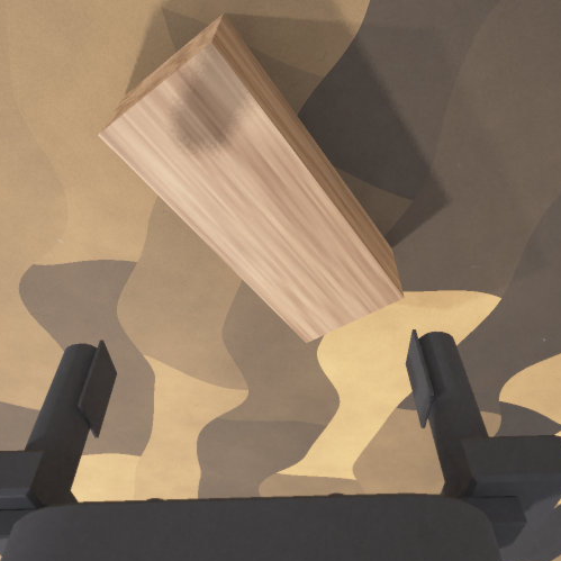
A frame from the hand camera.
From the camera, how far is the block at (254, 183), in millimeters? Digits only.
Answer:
166
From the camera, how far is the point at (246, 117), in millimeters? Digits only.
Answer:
151
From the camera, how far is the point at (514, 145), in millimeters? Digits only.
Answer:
190
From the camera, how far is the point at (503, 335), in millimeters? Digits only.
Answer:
259
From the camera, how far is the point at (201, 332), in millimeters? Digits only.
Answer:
261
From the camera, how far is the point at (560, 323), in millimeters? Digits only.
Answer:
253
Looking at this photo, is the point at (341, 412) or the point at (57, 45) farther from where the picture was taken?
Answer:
point at (341, 412)
